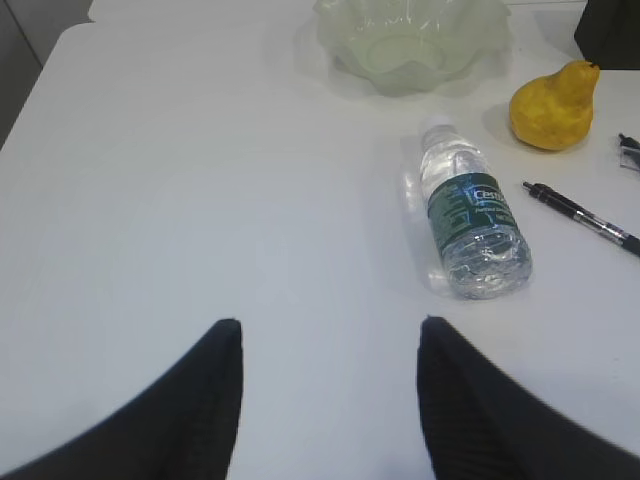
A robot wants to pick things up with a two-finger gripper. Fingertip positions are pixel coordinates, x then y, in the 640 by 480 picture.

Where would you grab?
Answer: [[555, 69], [601, 120]]

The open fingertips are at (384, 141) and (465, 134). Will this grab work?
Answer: No

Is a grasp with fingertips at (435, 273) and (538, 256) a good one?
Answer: No

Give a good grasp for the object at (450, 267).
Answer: [[407, 208], [518, 211]]

